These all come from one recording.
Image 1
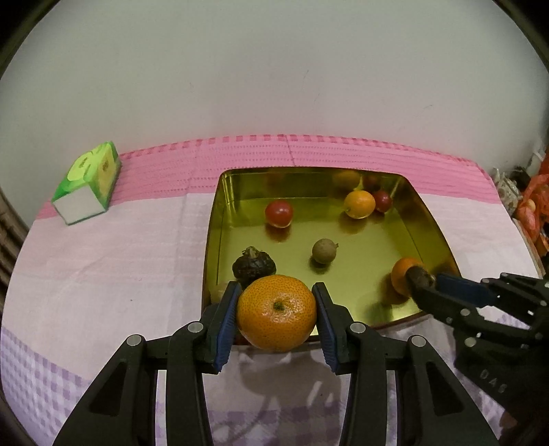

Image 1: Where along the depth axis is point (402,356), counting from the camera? 6.0 centimeters.
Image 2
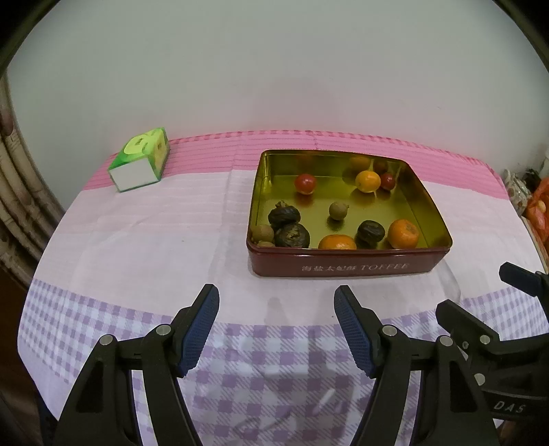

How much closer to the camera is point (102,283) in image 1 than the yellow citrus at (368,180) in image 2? 10.6 centimeters.
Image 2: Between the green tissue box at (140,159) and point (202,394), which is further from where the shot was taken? The green tissue box at (140,159).
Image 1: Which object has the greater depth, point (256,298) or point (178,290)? Point (178,290).
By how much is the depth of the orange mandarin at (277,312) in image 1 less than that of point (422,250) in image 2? 8.9 centimeters.
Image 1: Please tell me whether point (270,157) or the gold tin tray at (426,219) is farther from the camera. Point (270,157).
